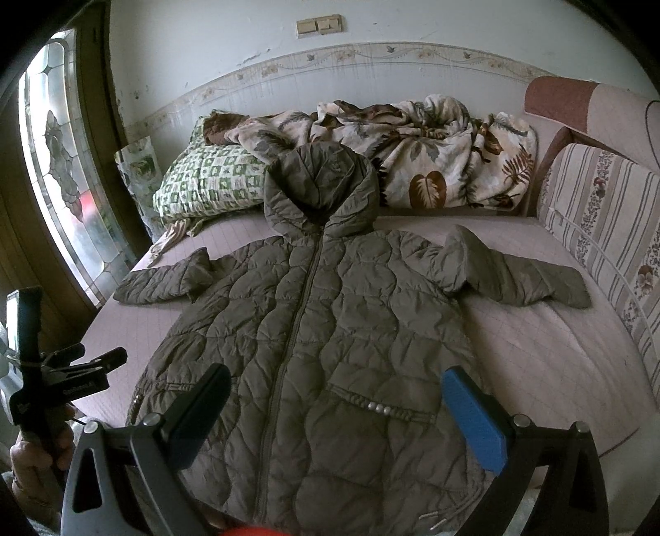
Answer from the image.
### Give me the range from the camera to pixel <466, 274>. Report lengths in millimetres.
352 millimetres

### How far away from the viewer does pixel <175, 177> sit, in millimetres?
711 millimetres

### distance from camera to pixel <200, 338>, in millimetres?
380 millimetres

